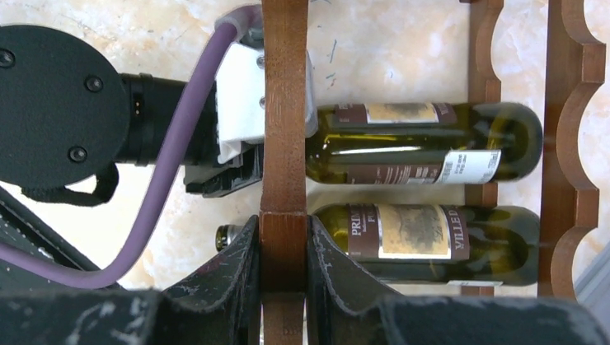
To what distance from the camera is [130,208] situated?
362 mm

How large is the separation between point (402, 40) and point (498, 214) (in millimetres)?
199

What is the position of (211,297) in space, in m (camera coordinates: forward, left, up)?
(0.070, 0.019, -0.025)

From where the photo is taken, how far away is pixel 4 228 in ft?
1.16

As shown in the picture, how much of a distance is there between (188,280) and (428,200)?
34.5 cm

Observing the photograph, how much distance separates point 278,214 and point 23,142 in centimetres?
9.5

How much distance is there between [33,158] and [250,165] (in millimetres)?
114

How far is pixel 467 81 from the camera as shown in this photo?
388 millimetres

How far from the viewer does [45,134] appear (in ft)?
0.41

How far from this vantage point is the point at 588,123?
401 millimetres

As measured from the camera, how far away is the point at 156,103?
0.675 ft

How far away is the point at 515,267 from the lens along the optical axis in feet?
0.99

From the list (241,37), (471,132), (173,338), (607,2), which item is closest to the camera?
(173,338)

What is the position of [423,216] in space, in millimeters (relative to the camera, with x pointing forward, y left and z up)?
(313, -103, -38)

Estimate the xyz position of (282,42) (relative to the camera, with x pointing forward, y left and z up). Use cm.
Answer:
(12.1, 0.8, 4.4)

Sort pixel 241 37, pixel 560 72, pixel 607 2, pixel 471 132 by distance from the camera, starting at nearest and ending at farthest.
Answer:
1. pixel 241 37
2. pixel 560 72
3. pixel 471 132
4. pixel 607 2

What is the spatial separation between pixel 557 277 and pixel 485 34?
0.24 meters

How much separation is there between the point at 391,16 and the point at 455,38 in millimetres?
73

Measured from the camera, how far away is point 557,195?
10.13 inches

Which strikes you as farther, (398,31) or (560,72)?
(398,31)

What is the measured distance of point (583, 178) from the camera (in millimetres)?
247

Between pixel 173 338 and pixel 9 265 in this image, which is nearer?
pixel 173 338

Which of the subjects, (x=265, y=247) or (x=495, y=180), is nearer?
(x=265, y=247)
